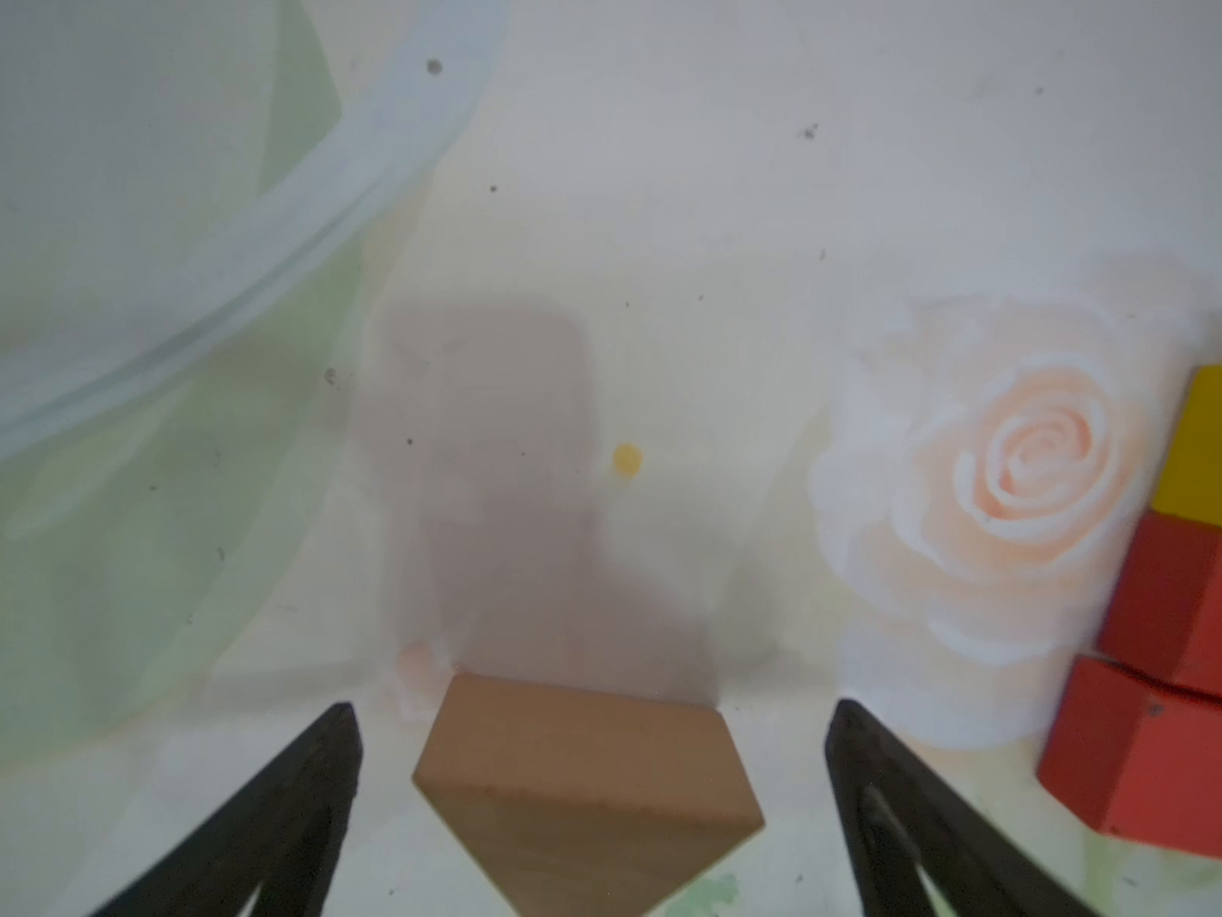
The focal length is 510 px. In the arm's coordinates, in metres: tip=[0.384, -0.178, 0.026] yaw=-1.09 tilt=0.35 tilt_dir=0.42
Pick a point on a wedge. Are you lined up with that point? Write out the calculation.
Wedge: pixel (590, 785)
Going straight down, the gripper lands at: (600, 734)
Offset right in the picture ≈ -0.002 m
Offset up in the picture ≈ -0.002 m
Picture right, in the arm's axes = (cos(yaw), sin(yaw)) = (cos(-1.09), sin(-1.09)) = (0.462, -0.887)
Picture up, in the arm's axes = (-sin(yaw), cos(yaw)) = (0.887, 0.462)
Move = offset right × picture right + offset up × picture up = -0.002 × (0.462, -0.887) + (-0.002) × (0.887, 0.462) = (-0.003, 0.001) m
Goal = tip + move = (0.384, -0.178) + (-0.003, 0.001) = (0.381, -0.177) m
Distance to move = √((-0.003)² + 0.001²) = 0.003 m
Lined up (within 0.02 m)? 0.003 < 0.02, so yes
